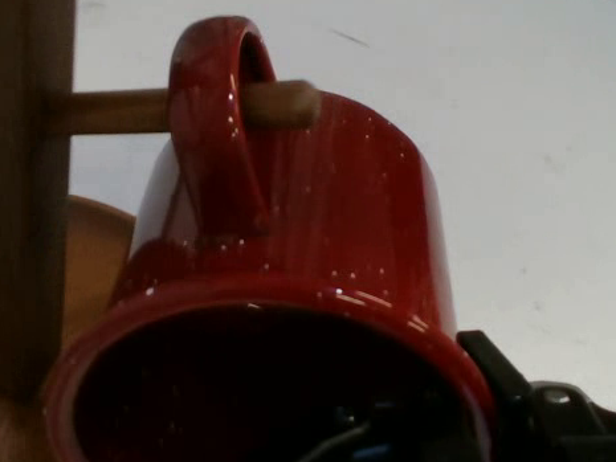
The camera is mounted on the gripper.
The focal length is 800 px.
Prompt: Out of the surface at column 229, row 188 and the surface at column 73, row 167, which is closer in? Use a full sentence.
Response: Weighing the surface at column 229, row 188 against the surface at column 73, row 167 for camera distance, the nearer is the surface at column 229, row 188.

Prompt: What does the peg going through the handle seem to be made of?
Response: The peg seems to be made of wood.

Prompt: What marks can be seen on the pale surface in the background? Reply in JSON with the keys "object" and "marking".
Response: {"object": "pale background surface", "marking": "faint dark scuffs and specks"}

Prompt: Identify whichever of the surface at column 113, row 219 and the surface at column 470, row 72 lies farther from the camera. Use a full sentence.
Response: Between the surface at column 113, row 219 and the surface at column 470, row 72, the object deeper in the scene is the surface at column 470, row 72.

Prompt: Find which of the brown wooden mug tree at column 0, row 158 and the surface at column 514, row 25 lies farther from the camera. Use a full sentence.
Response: Comparing the surface at column 514, row 25 and the brown wooden mug tree at column 0, row 158, the more distant object is the surface at column 514, row 25.

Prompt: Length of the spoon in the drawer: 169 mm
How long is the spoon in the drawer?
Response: The spoon in the drawer is 169 mm long.

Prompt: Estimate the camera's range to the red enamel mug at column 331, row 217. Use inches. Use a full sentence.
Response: Looking through the camera, the red enamel mug at column 331, row 217 is about 5.9 inches away.

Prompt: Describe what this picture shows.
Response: A shiny red mug hangs by its handle from a wooden peg on a brown upright post, with a pale surface behind it and part of a dark gripper at the lower right.

